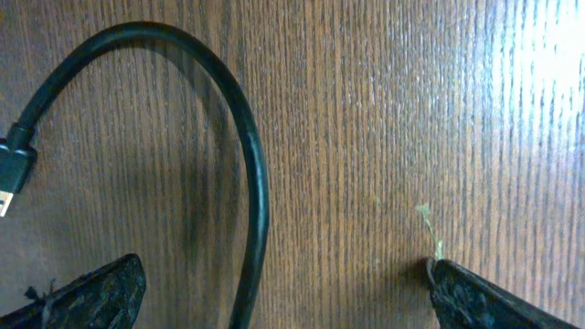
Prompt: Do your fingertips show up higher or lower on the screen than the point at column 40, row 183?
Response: Lower

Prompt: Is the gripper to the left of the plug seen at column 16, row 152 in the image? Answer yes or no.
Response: No

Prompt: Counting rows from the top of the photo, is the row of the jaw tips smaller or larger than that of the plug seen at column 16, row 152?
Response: Larger

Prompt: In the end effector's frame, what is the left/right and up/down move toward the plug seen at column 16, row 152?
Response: 11.7 cm left, then 2.4 cm up

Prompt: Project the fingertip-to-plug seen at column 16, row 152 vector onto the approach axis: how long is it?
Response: About 4.3 cm

